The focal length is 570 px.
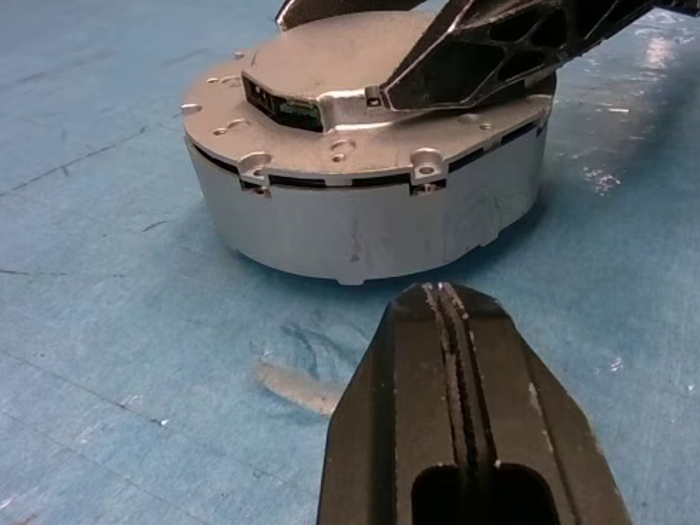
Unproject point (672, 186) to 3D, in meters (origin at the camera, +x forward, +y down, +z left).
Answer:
(0.161, -0.023, -0.098)

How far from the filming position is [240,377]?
4.79 inches

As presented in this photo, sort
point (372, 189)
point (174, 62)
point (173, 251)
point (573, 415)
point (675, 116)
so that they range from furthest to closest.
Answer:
point (174, 62)
point (675, 116)
point (173, 251)
point (372, 189)
point (573, 415)

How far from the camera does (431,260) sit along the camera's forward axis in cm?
12.8

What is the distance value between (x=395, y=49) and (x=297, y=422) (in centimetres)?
8.9

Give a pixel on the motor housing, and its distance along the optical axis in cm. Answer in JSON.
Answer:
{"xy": [368, 203], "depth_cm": 11.6}

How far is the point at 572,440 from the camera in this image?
0.204ft

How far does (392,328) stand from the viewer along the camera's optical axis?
80 millimetres

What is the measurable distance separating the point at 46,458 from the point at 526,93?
0.125 m

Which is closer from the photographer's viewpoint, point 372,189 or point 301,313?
point 372,189

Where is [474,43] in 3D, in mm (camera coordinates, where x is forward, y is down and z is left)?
(108, -43, -25)

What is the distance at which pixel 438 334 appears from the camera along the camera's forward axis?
78mm

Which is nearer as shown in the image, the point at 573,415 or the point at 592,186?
the point at 573,415

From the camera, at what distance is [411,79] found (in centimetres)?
11.2

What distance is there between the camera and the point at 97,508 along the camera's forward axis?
0.327 feet

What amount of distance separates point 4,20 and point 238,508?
361mm

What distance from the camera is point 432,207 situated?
0.118 metres

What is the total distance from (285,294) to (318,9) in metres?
0.082
